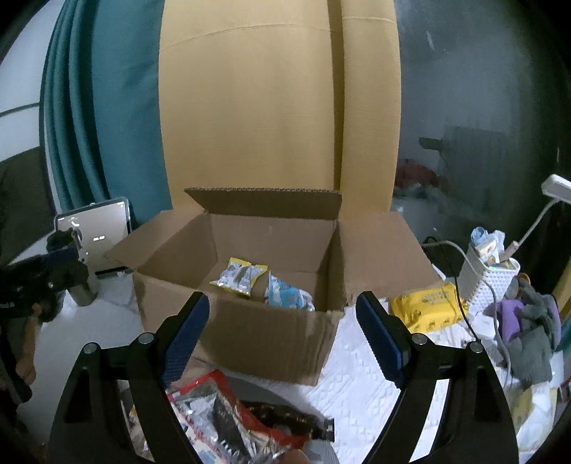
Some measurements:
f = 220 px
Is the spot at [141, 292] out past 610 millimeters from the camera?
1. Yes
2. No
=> 2. No
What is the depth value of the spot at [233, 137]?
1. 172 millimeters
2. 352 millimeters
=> 2. 352 millimeters
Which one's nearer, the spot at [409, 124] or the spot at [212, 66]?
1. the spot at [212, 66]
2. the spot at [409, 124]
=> 1. the spot at [212, 66]
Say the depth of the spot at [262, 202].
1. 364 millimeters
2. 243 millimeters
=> 1. 364 millimeters
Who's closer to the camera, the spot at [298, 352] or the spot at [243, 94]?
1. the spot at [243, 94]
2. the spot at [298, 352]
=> 2. the spot at [298, 352]
